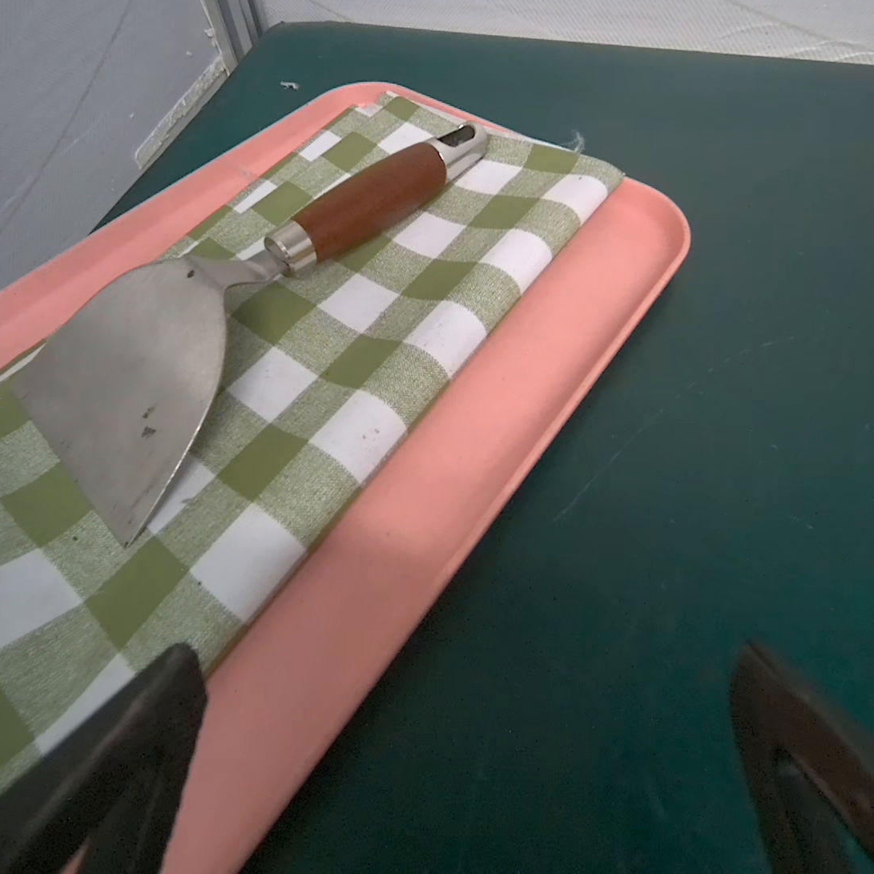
### Swiping the metal spatula @ column 141, row 378 away from the gripper: left or right, from the camera's view?
left

### Is there more horizontal room between the pink tray @ column 617, row 289 and the right edge of the photo than between it and the left edge?
no

